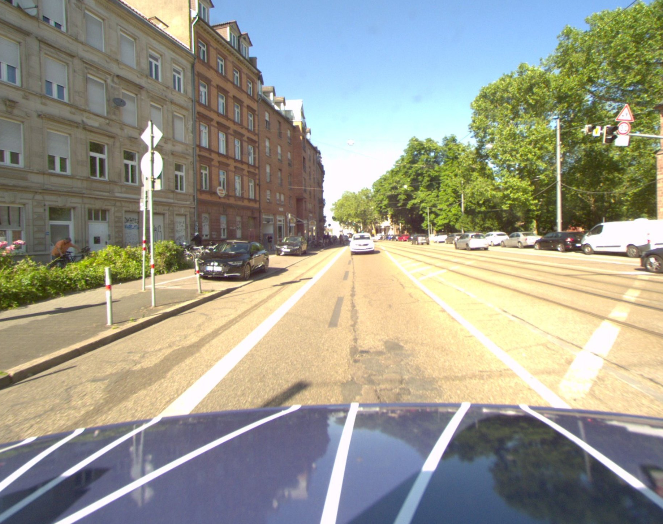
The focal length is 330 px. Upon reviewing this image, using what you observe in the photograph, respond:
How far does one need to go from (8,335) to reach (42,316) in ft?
4.51

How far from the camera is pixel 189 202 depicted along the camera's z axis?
24.1 m

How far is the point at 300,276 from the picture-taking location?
1424 centimetres

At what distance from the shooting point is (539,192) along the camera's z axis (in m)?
40.0

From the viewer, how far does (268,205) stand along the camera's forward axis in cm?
3465

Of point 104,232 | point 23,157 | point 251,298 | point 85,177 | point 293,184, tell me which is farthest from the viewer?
point 293,184

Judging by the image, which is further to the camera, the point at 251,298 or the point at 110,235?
the point at 110,235

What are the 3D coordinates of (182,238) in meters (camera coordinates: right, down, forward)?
(-10.34, -1.70, 23.93)

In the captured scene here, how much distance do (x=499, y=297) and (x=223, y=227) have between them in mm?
24137

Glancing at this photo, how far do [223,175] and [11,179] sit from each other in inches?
574

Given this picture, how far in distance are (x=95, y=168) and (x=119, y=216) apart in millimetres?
2763

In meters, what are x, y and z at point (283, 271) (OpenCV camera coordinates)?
(-2.33, 0.45, 16.90)

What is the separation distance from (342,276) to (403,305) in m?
5.74

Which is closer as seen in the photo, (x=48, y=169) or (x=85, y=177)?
(x=48, y=169)

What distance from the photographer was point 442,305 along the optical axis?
7612mm

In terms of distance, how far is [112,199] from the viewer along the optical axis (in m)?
18.8

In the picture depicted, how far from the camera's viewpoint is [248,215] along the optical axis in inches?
1223

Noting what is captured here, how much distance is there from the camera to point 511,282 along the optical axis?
10439mm

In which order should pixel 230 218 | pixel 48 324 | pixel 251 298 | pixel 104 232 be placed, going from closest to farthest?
pixel 48 324 < pixel 251 298 < pixel 104 232 < pixel 230 218

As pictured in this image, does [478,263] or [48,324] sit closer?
[48,324]

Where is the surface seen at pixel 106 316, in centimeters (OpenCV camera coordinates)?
(-473, 111, 749)

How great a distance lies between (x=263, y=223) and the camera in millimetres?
33719

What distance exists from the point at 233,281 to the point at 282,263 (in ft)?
25.3
